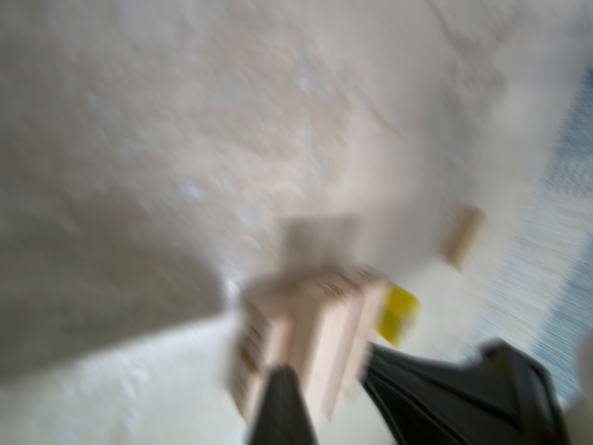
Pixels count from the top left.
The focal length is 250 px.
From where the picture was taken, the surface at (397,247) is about eight inches away.
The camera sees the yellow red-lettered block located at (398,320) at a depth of eight inches.
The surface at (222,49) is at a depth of three inches.
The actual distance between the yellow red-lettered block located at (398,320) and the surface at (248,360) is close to five inches.
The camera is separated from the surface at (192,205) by three inches.
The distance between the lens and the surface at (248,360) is five inches.
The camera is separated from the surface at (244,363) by five inches.
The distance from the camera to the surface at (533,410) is five inches.
